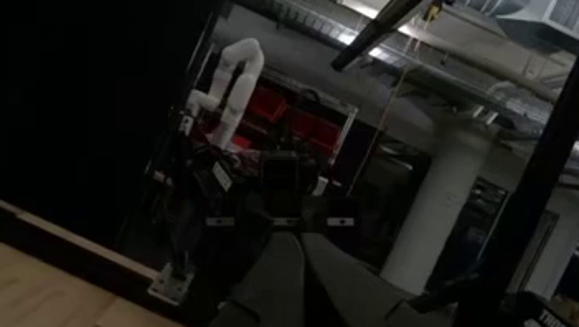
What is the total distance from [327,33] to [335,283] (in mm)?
5284

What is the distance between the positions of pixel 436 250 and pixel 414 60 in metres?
1.843

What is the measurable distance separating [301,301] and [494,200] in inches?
221.81

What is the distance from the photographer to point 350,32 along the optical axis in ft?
17.059

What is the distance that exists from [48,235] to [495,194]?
512.0 centimetres

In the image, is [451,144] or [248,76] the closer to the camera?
[248,76]

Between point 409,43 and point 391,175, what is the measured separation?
1.295 m

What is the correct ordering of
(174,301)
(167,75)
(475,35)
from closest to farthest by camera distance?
1. (174,301)
2. (167,75)
3. (475,35)

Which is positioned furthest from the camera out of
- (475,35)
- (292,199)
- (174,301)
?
(475,35)

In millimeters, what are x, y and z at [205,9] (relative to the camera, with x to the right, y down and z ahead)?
(-201, -365, 1259)

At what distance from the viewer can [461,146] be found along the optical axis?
5324 mm

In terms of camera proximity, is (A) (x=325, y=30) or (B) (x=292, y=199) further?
(A) (x=325, y=30)

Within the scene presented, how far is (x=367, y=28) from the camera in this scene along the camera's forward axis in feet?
15.669

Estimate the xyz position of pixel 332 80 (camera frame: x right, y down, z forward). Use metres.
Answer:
(0.411, -0.817, 5.312)

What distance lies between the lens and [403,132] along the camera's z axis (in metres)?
5.345

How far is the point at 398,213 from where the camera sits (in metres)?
5.331

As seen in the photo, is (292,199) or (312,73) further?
(312,73)

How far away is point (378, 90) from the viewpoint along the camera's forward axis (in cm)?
533.5

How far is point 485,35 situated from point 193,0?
419.5 cm

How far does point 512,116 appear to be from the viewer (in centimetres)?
527.5

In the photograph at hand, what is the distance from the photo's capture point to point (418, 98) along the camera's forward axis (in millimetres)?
5359

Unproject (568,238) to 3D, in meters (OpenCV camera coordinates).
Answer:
(2.551, 0.693, 5.069)

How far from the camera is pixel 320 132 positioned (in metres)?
4.986
